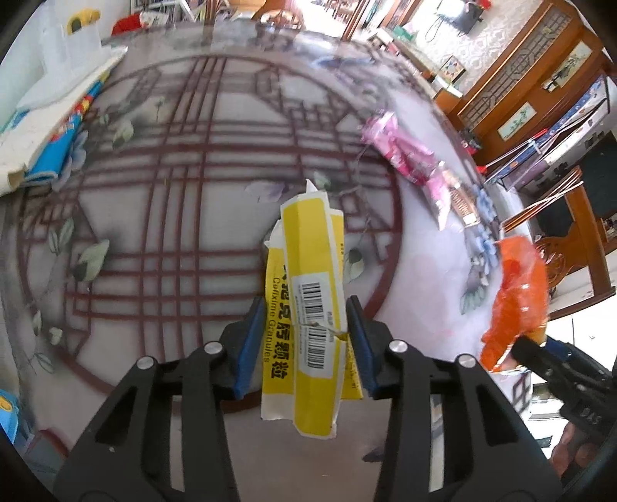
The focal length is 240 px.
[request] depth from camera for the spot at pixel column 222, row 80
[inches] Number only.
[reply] 9.4
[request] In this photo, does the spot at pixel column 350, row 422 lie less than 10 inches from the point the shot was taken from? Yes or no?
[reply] Yes.
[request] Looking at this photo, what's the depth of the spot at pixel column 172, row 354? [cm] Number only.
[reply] 12.6
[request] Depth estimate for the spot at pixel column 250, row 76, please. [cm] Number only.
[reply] 25.5
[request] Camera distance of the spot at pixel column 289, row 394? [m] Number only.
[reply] 0.100
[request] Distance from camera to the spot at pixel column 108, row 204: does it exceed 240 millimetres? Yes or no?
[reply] No.
